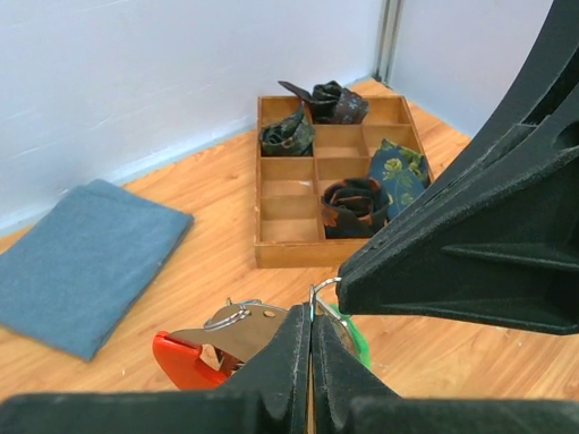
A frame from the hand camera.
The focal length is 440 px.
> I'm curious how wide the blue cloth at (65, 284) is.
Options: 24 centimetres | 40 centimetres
24 centimetres
